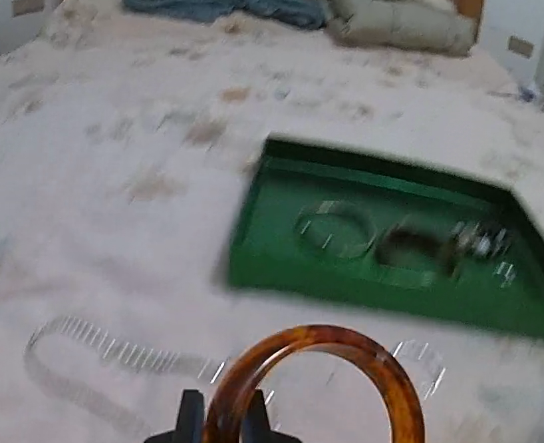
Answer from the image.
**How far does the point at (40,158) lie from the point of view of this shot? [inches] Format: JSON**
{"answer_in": 17.2}

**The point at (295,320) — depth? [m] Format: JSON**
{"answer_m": 0.263}

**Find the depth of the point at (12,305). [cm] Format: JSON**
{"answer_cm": 24.4}

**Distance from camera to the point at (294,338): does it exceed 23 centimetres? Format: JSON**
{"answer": false}

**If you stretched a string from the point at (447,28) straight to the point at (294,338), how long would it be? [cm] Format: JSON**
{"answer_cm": 144.8}

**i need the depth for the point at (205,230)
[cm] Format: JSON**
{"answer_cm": 33.4}

